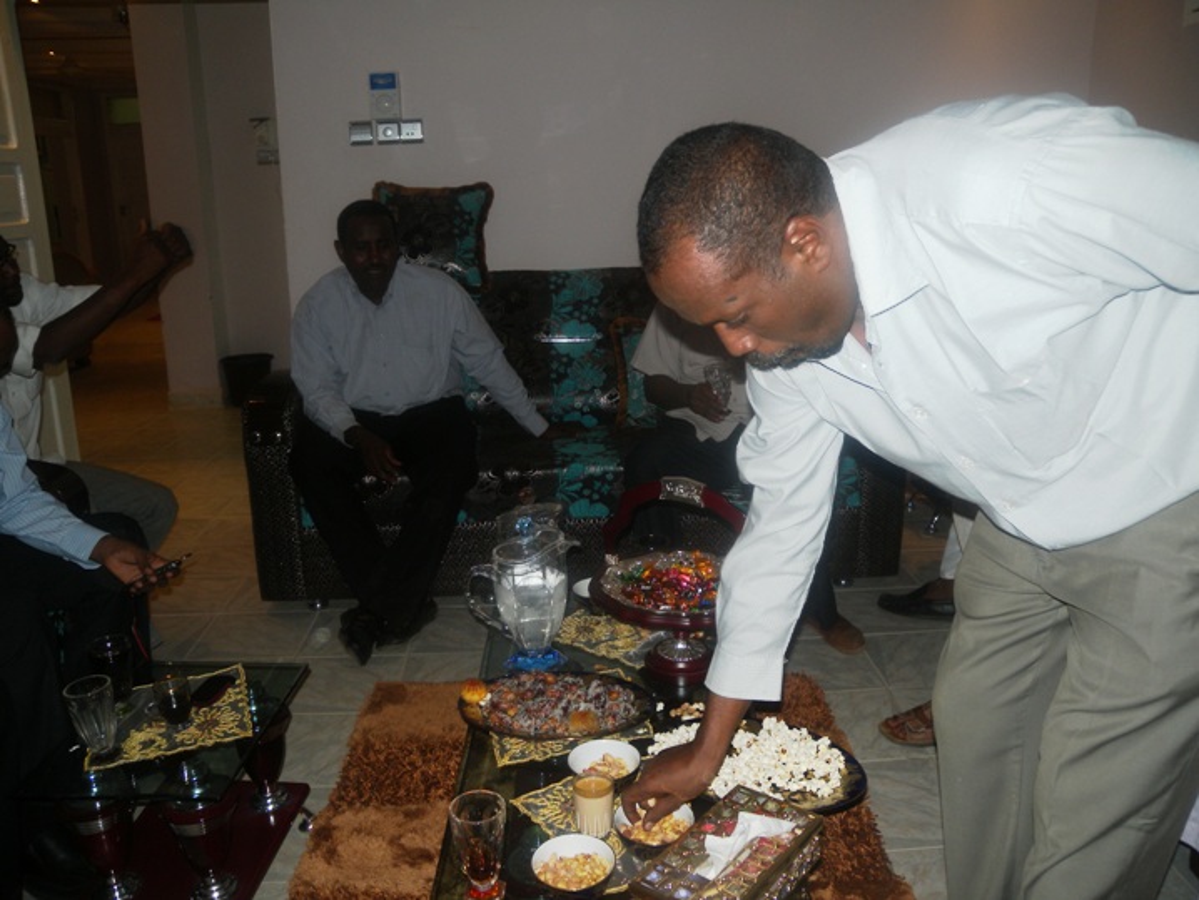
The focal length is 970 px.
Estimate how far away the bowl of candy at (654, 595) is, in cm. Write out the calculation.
Endpoints: (589, 585), (717, 592)
True span ~ 23.7 cm
Span in pixels = sqrt((717 - 589)**2 + (592 - 585)**2) = 128 px
Depth = focal length * true span / span in pixels = 970 * 23.7 / 128 = 179.6 cm
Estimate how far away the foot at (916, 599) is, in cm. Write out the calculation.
Endpoints: (877, 600), (953, 600)
True span ~ 22.6 cm
Span in pixels = 953 - 877 = 76 px
Depth = focal length * true span / span in pixels = 970 * 22.6 / 76 = 288.4 cm
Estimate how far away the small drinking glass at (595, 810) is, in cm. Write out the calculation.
Endpoints: (593, 774), (593, 837)
True span ~ 8.6 cm
Span in pixels = 837 - 774 = 63 px
Depth = focal length * true span / span in pixels = 970 * 8.6 / 63 = 132.4 cm
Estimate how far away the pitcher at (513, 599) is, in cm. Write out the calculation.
Endpoints: (526, 533), (526, 671)
True span ~ 25.4 cm
Span in pixels = 671 - 533 = 138 px
Depth = focal length * true span / span in pixels = 970 * 25.4 / 138 = 178.5 cm
